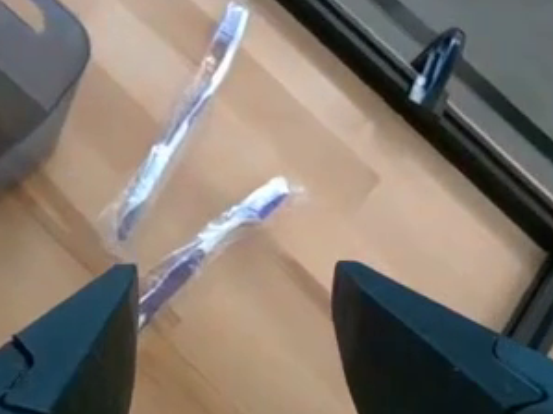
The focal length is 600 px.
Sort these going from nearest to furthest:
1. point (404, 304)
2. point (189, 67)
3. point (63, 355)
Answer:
point (63, 355) < point (404, 304) < point (189, 67)

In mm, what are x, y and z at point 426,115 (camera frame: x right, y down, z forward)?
(97, -61, 414)

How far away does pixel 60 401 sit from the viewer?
60 mm

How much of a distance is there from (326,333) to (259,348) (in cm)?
4.1

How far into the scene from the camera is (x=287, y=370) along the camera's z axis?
0.331m

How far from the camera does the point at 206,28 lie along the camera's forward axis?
1.307 feet

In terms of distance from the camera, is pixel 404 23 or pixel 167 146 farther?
pixel 404 23

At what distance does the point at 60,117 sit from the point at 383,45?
238 mm

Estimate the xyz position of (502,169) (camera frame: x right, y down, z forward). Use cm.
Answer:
(14.9, -2.6, 42.7)

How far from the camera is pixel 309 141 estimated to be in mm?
395

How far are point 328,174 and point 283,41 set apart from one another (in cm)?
10.1

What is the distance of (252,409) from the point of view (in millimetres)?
316

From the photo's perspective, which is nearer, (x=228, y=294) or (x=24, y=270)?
(x=24, y=270)

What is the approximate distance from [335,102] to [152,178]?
0.145 metres

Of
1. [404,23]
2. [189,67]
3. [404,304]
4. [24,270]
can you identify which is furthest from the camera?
[404,23]

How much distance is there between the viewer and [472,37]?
182.6 centimetres

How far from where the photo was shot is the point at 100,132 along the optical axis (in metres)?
0.342

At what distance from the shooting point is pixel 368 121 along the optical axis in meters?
0.419

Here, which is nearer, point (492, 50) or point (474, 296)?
point (474, 296)

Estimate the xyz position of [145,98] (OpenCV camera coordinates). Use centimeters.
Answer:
(-8.1, -6.6, 36.1)

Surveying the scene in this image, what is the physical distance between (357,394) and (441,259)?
31.1 centimetres

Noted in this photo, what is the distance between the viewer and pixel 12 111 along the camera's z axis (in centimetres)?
31.9

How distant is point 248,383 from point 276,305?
0.046 meters
